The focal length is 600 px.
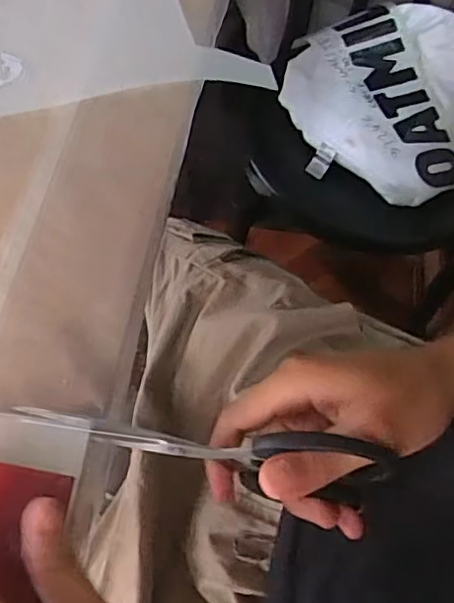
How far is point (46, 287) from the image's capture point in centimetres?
34.8

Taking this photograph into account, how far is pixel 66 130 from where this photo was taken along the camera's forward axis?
392 mm

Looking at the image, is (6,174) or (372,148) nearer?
(6,174)

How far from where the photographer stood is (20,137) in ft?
1.28

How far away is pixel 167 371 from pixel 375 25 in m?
0.61

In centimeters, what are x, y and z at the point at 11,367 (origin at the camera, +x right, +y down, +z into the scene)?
(-11.9, 3.6, 32.4)

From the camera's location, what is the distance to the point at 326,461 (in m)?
0.28

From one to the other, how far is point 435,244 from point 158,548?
55.5 centimetres

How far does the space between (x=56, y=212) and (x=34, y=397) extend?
12.0cm

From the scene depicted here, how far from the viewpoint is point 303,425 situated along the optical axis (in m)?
0.32

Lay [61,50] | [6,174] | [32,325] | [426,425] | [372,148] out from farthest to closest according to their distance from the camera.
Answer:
[372,148] > [61,50] > [6,174] > [32,325] > [426,425]

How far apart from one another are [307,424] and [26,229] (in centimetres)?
20.3

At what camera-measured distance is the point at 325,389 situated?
302 mm

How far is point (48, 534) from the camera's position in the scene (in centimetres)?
25.8

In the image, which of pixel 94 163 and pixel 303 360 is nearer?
pixel 303 360

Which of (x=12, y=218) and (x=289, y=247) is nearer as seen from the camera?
(x=12, y=218)

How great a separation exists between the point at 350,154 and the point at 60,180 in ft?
1.77

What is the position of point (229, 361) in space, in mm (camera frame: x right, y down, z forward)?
(2, 60, 600)

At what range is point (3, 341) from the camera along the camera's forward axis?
0.33 meters

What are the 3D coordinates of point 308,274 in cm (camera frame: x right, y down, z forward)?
(16.1, -5.6, 119.5)

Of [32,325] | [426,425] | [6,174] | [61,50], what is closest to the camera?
[426,425]

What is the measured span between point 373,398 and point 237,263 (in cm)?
38.4

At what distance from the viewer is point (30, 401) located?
0.32m
